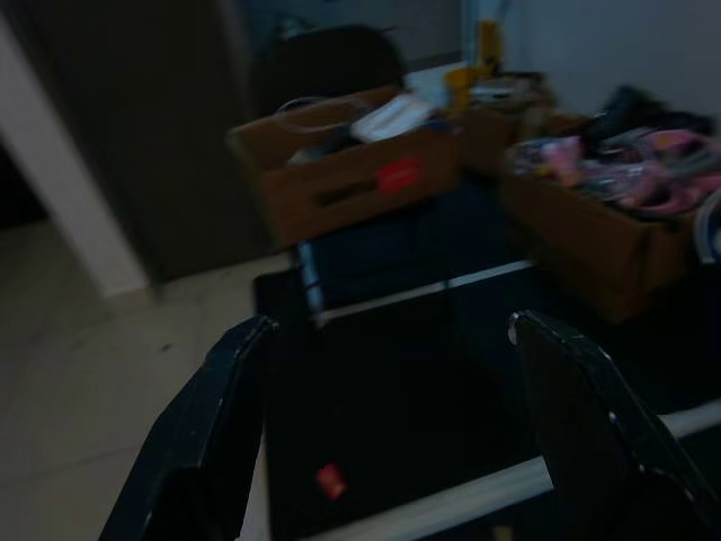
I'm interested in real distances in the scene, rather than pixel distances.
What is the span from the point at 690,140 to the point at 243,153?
106.1 cm

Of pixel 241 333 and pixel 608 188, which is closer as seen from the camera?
pixel 241 333

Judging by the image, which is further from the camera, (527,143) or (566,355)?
(527,143)

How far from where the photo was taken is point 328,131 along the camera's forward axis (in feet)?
3.974

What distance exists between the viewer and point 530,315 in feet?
0.367

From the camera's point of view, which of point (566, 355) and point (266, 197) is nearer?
point (566, 355)

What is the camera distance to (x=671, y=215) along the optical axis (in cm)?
102.6

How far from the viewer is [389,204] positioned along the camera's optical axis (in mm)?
1076

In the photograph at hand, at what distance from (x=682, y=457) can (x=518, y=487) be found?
984mm

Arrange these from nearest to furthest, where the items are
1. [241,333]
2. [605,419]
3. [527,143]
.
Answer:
[605,419] < [241,333] < [527,143]

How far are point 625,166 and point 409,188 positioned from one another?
558mm

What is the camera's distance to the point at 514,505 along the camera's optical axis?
89.9cm

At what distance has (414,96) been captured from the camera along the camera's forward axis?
1.126 m

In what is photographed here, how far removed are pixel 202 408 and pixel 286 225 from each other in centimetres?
94.0

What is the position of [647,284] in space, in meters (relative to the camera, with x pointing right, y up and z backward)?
(0.670, -0.037, -1.098)

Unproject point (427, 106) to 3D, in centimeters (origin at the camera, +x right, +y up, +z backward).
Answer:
(14.9, 38.8, -110.7)

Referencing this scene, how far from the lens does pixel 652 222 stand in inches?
40.46

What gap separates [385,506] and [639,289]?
0.782 meters

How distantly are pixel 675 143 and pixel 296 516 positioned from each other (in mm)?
1220

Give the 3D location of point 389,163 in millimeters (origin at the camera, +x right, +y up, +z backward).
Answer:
(52, 229, -1013)

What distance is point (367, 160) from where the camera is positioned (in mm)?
986

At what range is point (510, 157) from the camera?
1.279 meters

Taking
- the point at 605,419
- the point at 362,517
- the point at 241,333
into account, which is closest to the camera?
the point at 605,419
